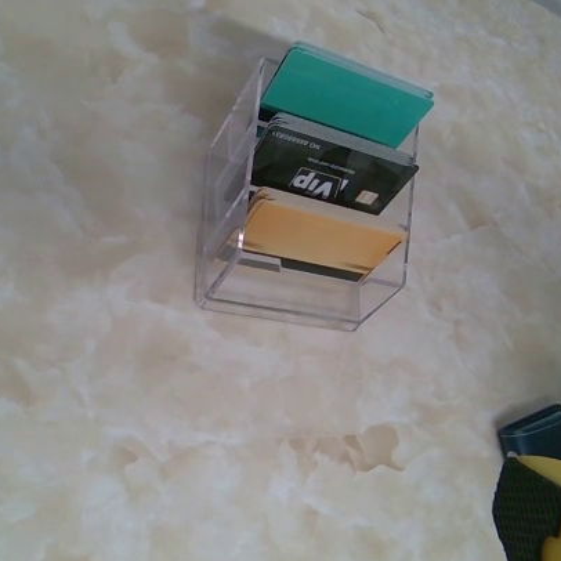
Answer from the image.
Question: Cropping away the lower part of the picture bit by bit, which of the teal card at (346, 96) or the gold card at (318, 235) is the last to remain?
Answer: The teal card.

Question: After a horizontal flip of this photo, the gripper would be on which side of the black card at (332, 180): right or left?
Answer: Right.

